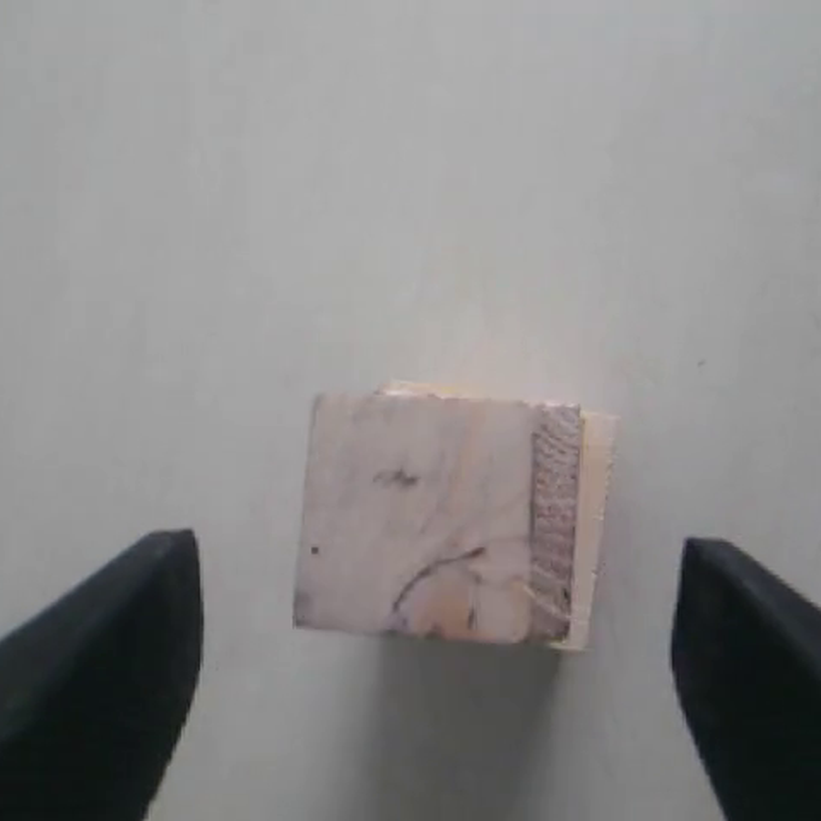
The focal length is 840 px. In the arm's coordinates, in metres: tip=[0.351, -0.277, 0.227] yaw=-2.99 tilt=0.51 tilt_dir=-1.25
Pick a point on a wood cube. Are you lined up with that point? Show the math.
Wood cube: at (454, 508)
Spot straight below the gripper: (457, 585)
Error right in the image: about 0.000 m
Error up in the image: about 0.011 m
Image right, in the arm's axes = (cos(yaw), sin(yaw)) = (cos(-2.99), sin(-2.99)) = (-0.989, -0.151)
Image up, in the arm's axes = (-sin(yaw), cos(yaw)) = (0.151, -0.989)
Move = error right * image right + error up * image up = 0.000 * (-0.989, -0.151) + 0.011 * (0.151, -0.989) = (0.002, -0.011) m
Goal = tip + move = (0.351, -0.277) + (0.002, -0.011) = (0.353, -0.288) m
Distance to move = sqrt(0.002^2 + (-0.011)^2) = 0.011 m
Lined up (within 0.02 m)? 0.011 < 0.02, so yes
